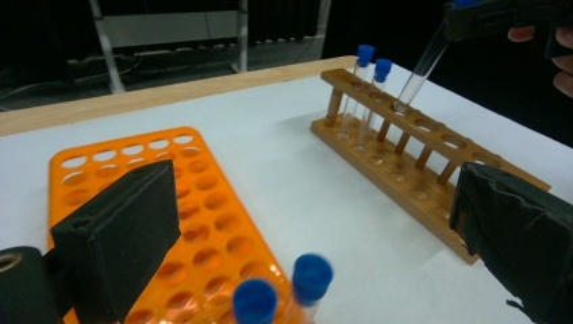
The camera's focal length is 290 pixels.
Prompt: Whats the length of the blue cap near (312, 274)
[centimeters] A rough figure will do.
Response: About 2 cm

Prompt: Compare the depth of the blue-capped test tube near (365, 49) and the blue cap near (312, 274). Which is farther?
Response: The blue-capped test tube

